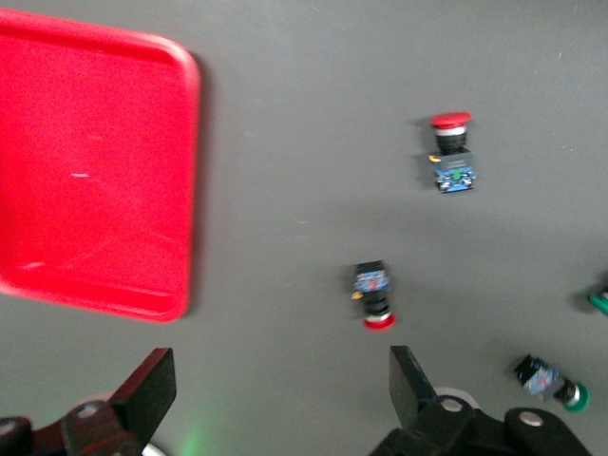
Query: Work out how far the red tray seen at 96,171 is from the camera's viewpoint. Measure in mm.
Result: It's about 440 millimeters away.
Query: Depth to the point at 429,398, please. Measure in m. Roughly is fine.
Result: Depth: 0.11 meters.
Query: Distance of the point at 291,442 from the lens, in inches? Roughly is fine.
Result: It's about 22 inches away.
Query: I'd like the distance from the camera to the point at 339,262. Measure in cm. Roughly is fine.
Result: Close to 45 centimeters.
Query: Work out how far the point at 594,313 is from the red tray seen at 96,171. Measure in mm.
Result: Straight line: 624 millimeters.
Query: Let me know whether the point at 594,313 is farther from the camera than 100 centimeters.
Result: no
